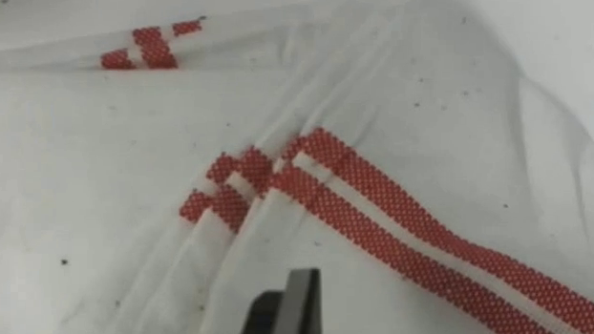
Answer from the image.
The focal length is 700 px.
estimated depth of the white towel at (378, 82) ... 25.7 cm
